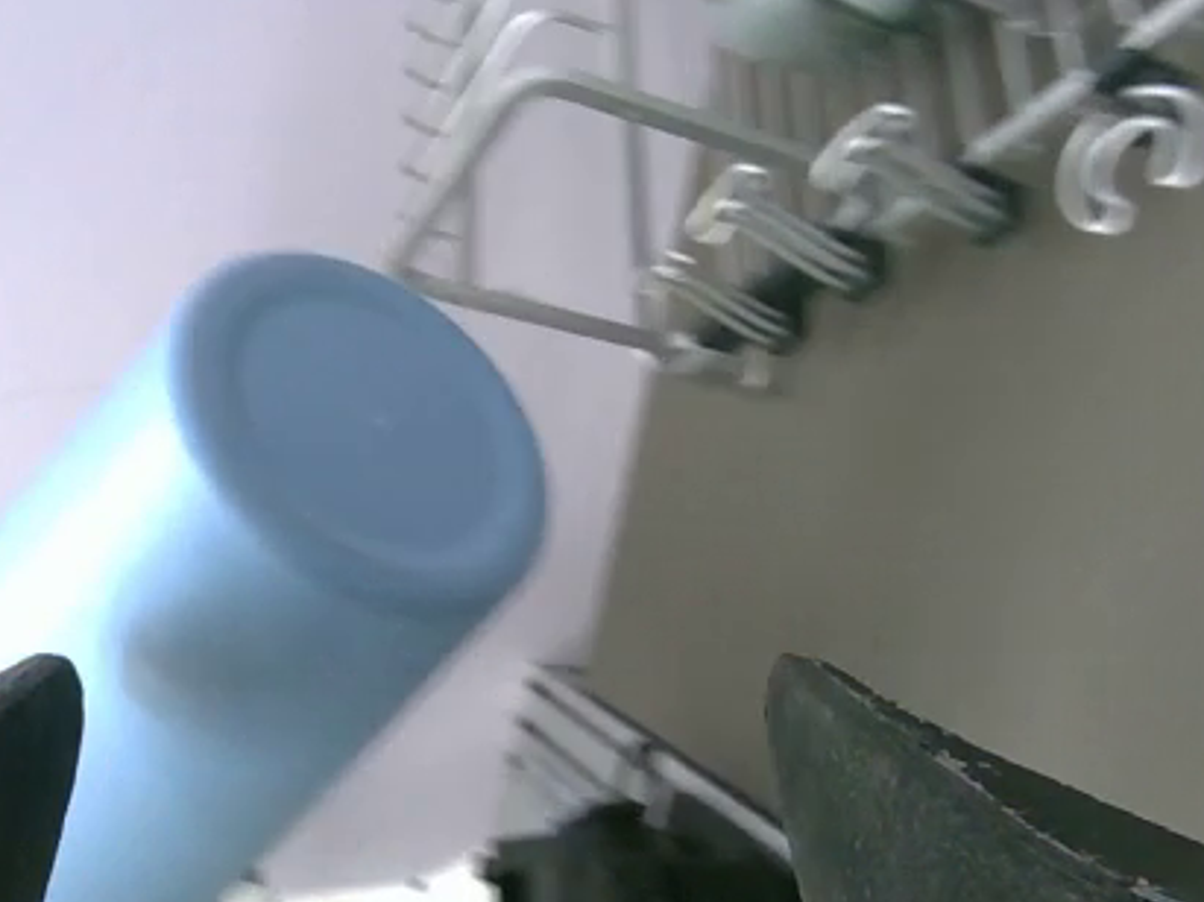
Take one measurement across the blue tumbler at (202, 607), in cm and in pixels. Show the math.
Physical span ≈ 6.0 cm
Edges: (50, 466), (357, 751)
Apparent span = sqrt((357 - 50)^2 + (751 - 466)^2) = 419 px
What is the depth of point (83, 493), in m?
0.155
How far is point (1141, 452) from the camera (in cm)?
42.9
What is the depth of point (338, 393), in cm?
15.5
